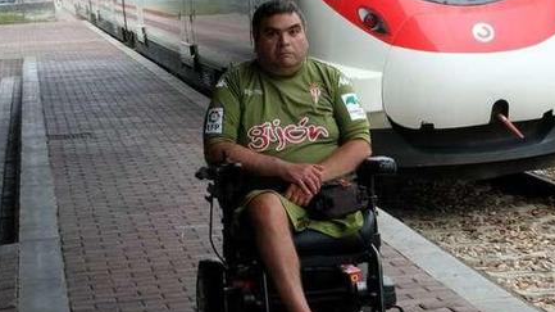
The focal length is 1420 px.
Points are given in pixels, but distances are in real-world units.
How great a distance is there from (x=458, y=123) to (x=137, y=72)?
13675 mm

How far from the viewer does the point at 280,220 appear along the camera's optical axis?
4990 mm

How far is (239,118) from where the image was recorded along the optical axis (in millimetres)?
5363

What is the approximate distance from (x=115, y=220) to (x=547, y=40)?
3.04 meters

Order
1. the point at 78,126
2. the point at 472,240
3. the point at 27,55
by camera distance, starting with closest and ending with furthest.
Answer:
the point at 472,240 < the point at 78,126 < the point at 27,55

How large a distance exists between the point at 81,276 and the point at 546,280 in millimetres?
2577

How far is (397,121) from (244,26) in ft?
13.8

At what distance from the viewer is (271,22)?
17.4 feet

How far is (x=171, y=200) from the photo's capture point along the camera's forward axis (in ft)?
32.0

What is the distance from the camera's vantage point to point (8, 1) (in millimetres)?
71116

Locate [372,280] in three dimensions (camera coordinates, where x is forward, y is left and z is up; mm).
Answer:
(5138, -342, -448)

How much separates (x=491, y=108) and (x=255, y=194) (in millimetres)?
4264

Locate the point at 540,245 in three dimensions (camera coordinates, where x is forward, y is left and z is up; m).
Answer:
(8.82, -1.63, -0.56)

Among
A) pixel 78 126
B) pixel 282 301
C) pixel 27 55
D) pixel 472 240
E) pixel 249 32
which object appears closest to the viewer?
pixel 282 301

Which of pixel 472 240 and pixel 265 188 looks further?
pixel 472 240

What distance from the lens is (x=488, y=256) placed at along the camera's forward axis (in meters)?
8.63

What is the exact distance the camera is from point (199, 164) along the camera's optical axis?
449 inches

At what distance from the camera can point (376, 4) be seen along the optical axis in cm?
934

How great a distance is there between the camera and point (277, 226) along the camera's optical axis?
4979 mm

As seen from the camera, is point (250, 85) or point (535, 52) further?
point (535, 52)

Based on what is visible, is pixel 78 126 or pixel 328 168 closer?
pixel 328 168

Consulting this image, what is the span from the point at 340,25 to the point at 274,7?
410 cm

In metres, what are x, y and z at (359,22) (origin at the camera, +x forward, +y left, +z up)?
(9.32, -0.54, 0.88)
